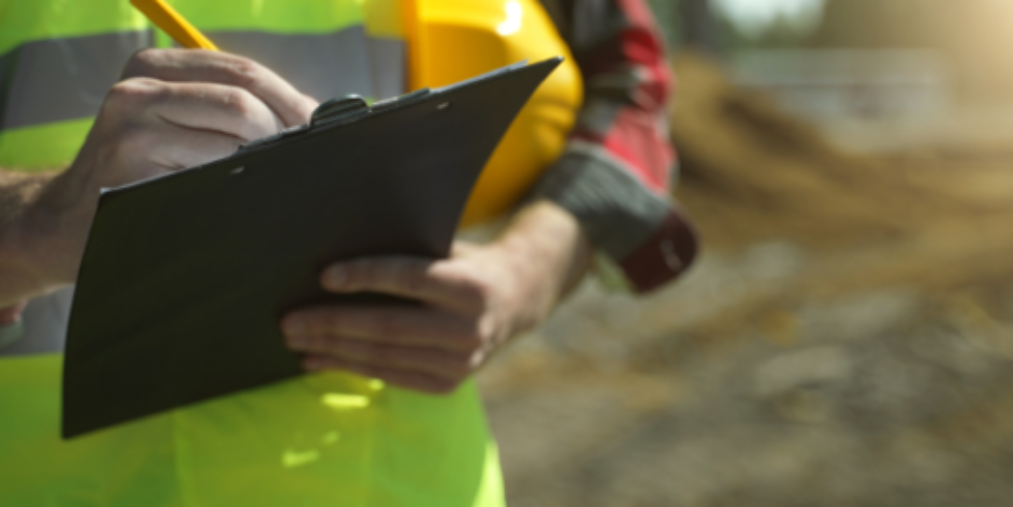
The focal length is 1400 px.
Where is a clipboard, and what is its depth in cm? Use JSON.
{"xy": [267, 244], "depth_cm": 61.8}
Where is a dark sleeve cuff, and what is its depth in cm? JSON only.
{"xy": [621, 215], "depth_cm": 86.6}
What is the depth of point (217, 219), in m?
0.58
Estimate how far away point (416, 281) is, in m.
0.69
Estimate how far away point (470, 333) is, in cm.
72.7
